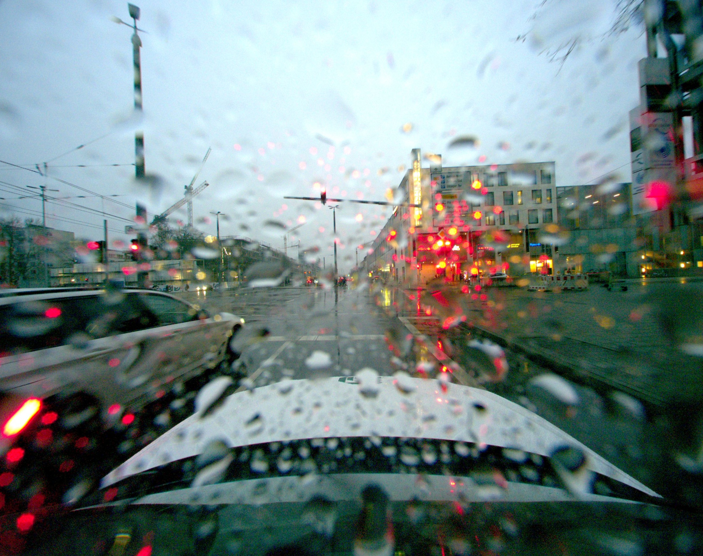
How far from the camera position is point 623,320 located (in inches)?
271

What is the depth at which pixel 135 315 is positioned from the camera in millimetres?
2873

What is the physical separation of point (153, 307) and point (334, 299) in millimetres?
40033

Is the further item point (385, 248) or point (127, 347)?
point (385, 248)

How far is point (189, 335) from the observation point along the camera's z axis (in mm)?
3521

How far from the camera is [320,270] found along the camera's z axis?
42.8m

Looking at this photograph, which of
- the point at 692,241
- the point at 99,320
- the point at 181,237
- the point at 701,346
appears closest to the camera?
the point at 99,320

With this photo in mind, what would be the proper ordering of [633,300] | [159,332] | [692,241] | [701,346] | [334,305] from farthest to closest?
[692,241], [334,305], [633,300], [701,346], [159,332]

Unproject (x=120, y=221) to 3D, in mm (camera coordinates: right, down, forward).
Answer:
(-11535, -2660, 12855)

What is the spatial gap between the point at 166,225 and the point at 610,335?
57.7 ft

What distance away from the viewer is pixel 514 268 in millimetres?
50568

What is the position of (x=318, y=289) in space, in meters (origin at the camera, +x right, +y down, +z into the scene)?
(-6.10, 2.12, 42.71)

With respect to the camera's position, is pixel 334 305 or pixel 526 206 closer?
pixel 526 206

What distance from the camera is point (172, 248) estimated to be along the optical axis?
13898mm

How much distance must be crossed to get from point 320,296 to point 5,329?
41.0 metres

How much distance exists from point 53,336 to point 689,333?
9.76 meters

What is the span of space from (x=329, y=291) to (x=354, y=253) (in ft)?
61.7

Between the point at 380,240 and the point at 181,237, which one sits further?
the point at 380,240

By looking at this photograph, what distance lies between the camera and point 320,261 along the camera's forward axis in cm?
4274

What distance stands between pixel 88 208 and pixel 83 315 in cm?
1409

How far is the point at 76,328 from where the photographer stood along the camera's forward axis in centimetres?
223

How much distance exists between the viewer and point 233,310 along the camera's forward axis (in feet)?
16.0

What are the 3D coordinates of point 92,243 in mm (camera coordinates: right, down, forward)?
(-12409, -1550, 12364)
